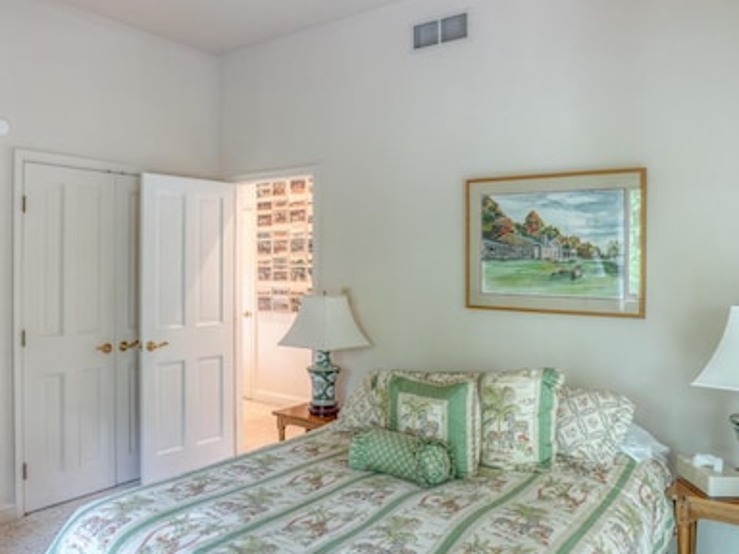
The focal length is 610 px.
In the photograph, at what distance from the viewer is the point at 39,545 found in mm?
3022

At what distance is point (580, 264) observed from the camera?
308 cm

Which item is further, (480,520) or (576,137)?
(576,137)

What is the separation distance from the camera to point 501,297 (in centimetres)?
332

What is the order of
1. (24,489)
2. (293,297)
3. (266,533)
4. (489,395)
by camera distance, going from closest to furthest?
(266,533), (489,395), (24,489), (293,297)

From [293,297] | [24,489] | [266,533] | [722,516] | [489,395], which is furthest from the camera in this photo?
[293,297]

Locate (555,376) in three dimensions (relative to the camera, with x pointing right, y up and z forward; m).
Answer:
(0.80, -0.43, 2.72)

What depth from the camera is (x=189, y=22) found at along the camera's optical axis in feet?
12.7

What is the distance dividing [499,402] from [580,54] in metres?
1.75

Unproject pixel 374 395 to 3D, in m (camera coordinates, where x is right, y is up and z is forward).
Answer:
(0.02, -0.59, 3.07)

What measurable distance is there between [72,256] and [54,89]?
995 mm

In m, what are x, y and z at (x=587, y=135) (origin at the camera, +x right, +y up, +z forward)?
(1.06, 0.69, 3.09)

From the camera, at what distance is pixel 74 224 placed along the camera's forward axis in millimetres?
3617

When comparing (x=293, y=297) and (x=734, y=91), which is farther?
(x=293, y=297)

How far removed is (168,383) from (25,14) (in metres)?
2.35

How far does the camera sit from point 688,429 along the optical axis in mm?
2855

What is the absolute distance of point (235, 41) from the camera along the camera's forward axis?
13.9 ft

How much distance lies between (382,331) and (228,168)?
1759 mm

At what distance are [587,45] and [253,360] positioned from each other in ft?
15.1

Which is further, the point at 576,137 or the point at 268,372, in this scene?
the point at 268,372

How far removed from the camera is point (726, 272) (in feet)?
9.09

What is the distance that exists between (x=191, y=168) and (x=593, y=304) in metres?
2.85

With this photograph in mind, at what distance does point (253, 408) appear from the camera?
6183 millimetres
